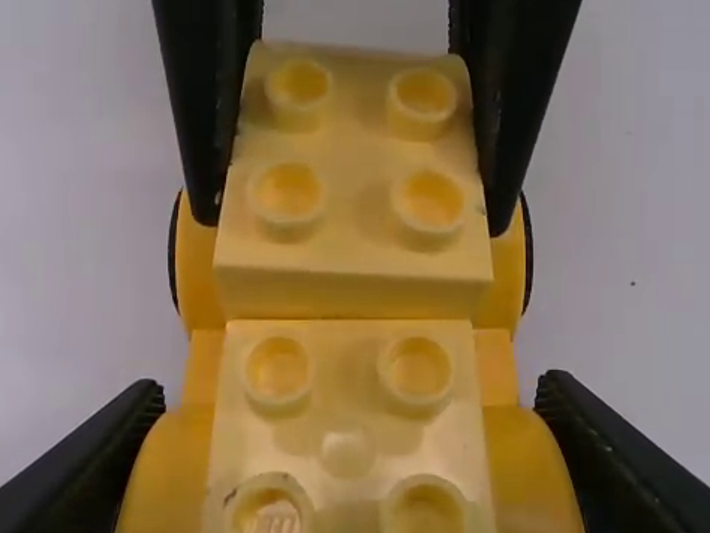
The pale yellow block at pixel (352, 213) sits 4 cm from the gripper's fingertips.
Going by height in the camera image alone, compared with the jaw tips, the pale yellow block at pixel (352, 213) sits higher.
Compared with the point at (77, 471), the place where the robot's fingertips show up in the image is higher.
